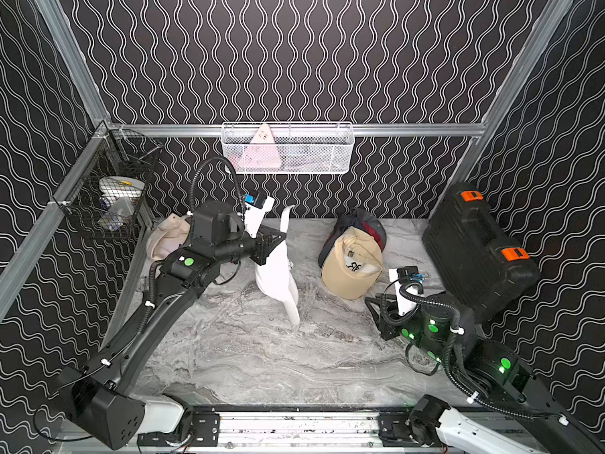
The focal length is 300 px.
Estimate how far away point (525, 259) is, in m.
0.759
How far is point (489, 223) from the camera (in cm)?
83.4
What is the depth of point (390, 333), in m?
0.589
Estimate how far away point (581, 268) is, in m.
0.638
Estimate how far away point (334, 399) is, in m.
0.808
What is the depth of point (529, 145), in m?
0.793
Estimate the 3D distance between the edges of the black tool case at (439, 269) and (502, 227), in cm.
24.5
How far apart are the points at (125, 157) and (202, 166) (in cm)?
68.6
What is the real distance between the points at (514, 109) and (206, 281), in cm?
98.3
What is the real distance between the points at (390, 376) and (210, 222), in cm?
68.6
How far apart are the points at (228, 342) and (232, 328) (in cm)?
4.5
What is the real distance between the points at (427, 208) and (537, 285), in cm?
54.8
